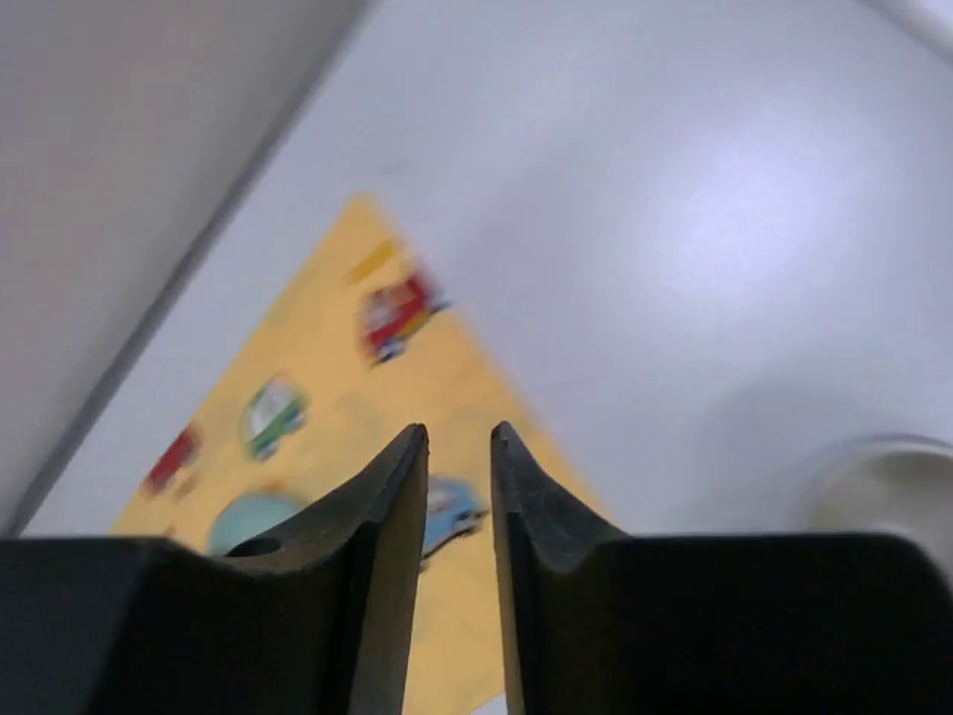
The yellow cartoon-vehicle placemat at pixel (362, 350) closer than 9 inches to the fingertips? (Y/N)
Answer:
N
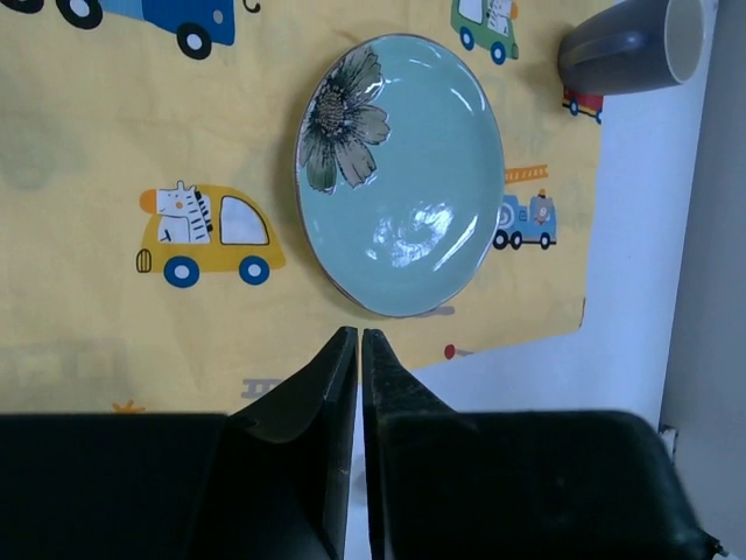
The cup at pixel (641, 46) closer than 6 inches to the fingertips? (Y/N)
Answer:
N
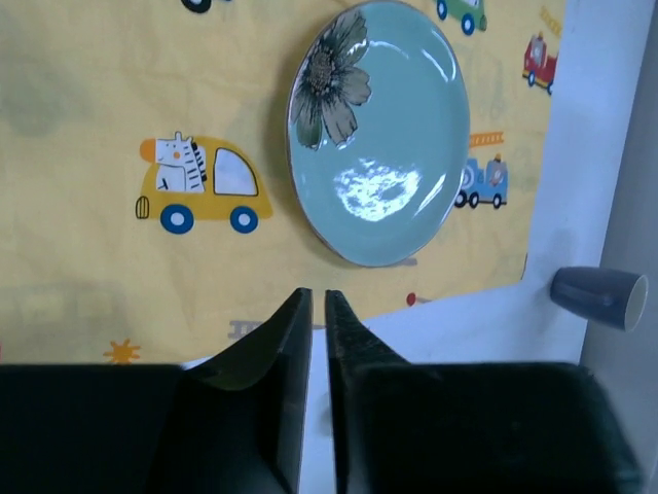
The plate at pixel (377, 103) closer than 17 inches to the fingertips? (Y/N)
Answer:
Y
